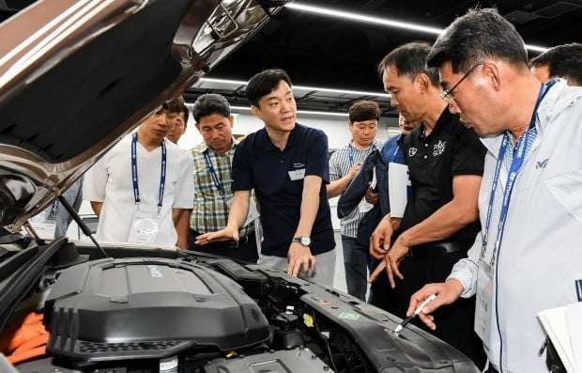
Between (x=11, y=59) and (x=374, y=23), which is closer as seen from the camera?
(x=11, y=59)

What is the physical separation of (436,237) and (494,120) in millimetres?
652

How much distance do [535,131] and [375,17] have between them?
4.63 meters

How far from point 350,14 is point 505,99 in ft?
14.3

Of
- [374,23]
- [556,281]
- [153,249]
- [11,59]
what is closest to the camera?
[11,59]

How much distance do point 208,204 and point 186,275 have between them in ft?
5.87

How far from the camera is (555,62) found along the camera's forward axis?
6.89 ft

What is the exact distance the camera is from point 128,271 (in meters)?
1.18

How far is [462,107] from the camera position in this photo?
131 cm

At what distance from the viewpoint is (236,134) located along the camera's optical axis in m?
11.0

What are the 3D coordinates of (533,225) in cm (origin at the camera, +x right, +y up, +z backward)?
(64, -10, -111)

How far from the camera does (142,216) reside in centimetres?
223

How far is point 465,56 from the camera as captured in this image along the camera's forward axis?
125cm

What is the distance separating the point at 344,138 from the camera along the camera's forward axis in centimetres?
1293

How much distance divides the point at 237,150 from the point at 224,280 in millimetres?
1408

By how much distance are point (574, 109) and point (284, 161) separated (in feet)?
5.00

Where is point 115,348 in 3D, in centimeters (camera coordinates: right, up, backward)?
(-33, -31, -80)

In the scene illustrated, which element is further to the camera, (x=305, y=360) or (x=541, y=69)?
(x=541, y=69)

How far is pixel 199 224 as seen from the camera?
2990mm

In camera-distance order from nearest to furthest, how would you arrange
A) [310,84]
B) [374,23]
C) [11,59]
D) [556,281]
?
1. [11,59]
2. [556,281]
3. [374,23]
4. [310,84]

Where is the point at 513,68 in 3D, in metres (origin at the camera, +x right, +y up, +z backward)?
(0.64, 0.34, -1.21)

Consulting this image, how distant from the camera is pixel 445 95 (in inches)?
54.8

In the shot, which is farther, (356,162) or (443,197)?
(356,162)
